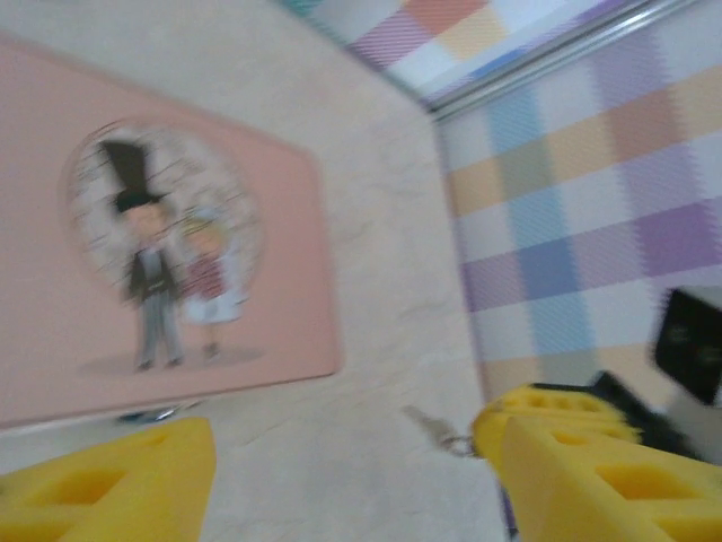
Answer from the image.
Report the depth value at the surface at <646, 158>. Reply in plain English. The estimated depth of the surface at <646, 158> from the camera is 25.1 inches.
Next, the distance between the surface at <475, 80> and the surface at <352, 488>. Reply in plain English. A string stretched from the surface at <475, 80> to the surface at <352, 488> would measure 27.1 inches.
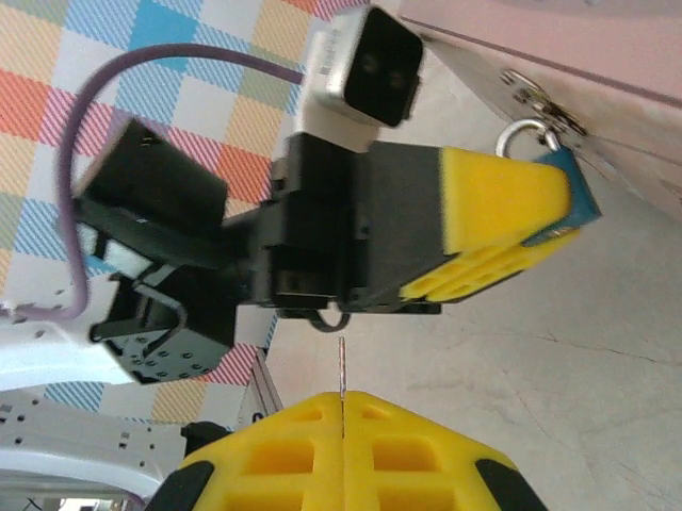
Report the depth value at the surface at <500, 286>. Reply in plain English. The estimated depth of the surface at <500, 286> from the camera is 10.8 inches.
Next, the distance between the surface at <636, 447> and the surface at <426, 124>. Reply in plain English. A string stretched from the surface at <636, 447> to the surface at <426, 124> would measure 12.6 inches.
